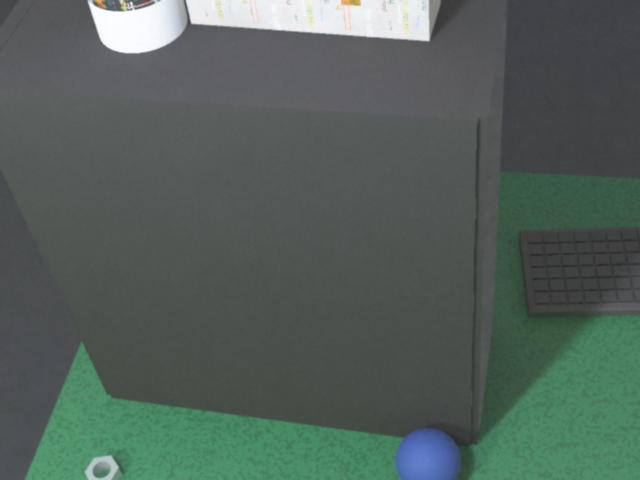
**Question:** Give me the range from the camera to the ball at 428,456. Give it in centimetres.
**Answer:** 97.9 cm

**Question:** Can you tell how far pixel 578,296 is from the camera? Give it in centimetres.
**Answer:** 115.2 cm

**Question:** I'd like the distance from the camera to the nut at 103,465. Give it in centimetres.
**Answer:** 107.5 cm

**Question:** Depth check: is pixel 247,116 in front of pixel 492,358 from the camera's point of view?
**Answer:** yes

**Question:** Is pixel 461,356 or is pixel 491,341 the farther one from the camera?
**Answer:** pixel 491,341

